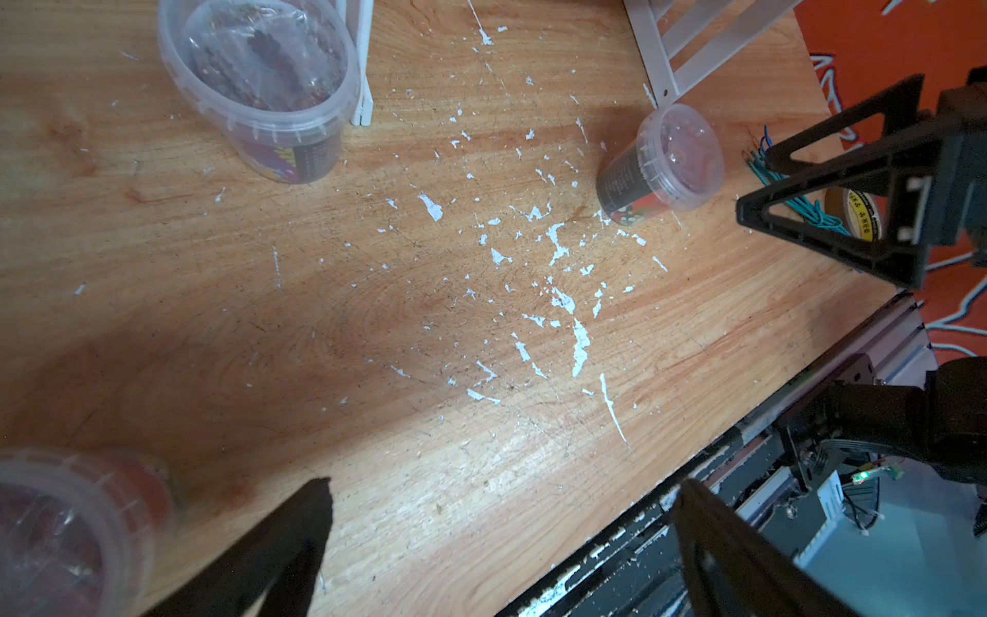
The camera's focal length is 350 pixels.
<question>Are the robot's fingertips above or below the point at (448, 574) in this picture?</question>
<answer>Above</answer>
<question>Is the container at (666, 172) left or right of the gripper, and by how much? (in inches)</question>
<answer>Right: 4.3in</answer>
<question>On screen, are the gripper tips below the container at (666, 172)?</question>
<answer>Yes</answer>
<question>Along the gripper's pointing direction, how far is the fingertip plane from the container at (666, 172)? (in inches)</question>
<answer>Around 6.9in</answer>
